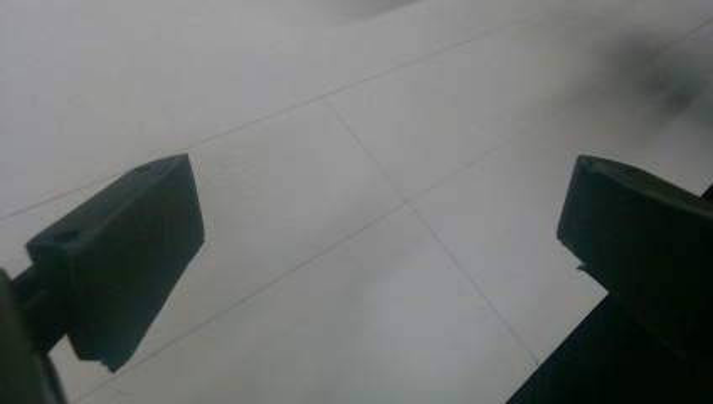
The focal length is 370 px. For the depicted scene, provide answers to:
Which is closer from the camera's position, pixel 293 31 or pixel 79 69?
pixel 79 69

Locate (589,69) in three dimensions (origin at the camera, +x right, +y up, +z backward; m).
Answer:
(0.203, 0.116, -0.317)

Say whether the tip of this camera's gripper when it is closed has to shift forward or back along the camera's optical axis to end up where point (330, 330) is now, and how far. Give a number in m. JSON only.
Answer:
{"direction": "forward", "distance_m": 0.066}

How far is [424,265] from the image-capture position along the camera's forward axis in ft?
0.653

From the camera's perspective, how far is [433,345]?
0.179 m

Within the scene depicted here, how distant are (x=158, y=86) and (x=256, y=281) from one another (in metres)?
0.140

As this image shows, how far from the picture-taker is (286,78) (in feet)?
0.812

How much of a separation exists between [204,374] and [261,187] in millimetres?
96

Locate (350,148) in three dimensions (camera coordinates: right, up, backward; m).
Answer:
(-0.004, 0.033, -0.228)

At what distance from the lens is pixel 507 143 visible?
10.02 inches

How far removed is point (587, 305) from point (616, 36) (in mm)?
290

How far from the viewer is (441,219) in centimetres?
21.5

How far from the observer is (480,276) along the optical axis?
0.202 meters

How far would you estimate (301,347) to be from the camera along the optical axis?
0.167m

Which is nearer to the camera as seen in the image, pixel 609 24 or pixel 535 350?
pixel 535 350

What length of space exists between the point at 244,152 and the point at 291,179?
3.2 cm

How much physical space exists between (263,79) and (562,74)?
245 mm

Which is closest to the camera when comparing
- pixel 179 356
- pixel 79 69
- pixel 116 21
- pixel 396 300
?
pixel 179 356

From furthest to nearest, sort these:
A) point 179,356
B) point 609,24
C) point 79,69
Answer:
point 609,24 → point 79,69 → point 179,356

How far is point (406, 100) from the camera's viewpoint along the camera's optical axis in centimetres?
25.7

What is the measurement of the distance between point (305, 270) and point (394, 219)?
59 millimetres

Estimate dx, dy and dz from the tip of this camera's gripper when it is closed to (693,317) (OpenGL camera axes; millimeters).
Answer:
(53, -24, 46)

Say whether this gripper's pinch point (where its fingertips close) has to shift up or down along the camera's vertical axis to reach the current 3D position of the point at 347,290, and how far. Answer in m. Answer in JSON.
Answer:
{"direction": "down", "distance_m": 0.049}

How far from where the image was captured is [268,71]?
0.811ft

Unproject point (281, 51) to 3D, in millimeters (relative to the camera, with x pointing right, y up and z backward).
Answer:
(-53, 107, -259)

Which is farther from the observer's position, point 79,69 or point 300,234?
point 79,69

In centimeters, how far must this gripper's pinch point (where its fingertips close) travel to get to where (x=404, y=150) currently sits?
13.3
